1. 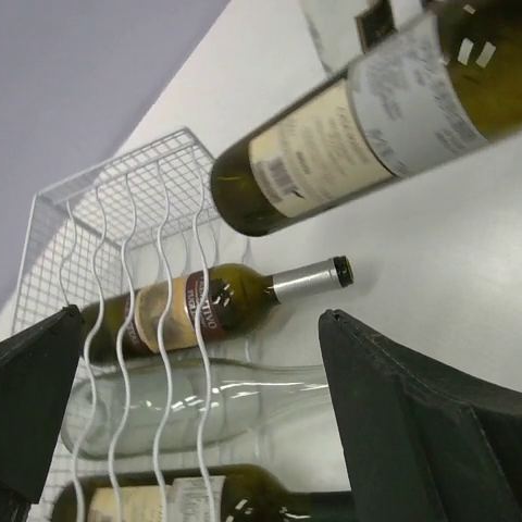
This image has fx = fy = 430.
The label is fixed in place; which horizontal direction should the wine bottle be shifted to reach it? right
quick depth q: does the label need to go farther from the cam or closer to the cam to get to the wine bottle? farther
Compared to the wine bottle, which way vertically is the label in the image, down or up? up
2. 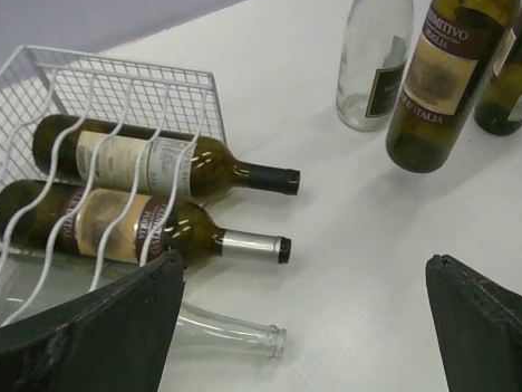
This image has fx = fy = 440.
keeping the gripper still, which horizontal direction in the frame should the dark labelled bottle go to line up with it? right
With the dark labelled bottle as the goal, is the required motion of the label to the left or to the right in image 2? left
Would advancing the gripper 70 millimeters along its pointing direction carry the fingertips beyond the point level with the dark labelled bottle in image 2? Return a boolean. False
